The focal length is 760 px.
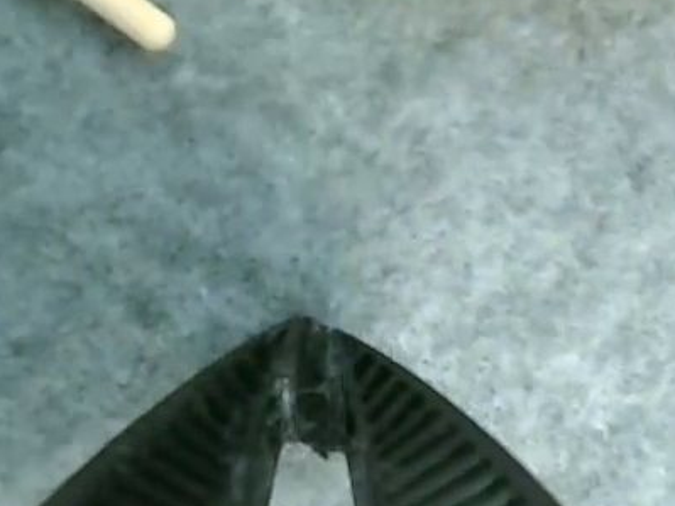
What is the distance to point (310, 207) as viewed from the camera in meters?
0.116

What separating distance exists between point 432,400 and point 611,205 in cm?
4.7

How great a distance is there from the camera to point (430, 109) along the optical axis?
0.118 meters

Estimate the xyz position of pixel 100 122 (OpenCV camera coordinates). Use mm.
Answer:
(-33, -18, 108)

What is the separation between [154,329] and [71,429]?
0.018 m

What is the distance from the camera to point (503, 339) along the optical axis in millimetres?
125

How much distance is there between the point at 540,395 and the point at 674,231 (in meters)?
0.036

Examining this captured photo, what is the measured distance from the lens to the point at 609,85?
0.123m

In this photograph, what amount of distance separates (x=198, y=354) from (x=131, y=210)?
0.023 metres

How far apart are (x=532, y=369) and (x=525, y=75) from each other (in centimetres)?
4.8

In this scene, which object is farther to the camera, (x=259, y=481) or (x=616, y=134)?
(x=616, y=134)

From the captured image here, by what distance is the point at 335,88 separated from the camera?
114 millimetres

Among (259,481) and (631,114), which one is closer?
(259,481)

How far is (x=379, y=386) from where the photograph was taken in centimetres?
11.0

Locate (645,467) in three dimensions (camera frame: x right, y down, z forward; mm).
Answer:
(54, 37, 134)

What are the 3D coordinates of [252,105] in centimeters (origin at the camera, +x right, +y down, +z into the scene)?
(-1.2, -2.2, 11.2)

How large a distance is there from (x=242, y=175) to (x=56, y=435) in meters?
0.045

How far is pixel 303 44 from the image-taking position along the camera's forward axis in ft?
0.368

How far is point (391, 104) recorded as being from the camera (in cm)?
11.6

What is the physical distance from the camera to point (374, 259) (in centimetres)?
11.9
